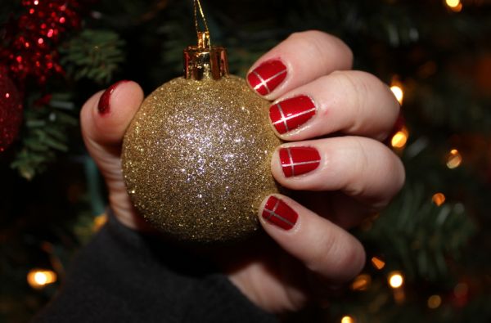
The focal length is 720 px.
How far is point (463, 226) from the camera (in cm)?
36.1
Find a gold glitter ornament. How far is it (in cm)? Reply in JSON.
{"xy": [200, 153], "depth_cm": 25.1}
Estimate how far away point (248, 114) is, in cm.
25.8
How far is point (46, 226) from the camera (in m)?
0.372
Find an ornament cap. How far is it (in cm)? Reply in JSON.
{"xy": [204, 60], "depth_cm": 26.3}
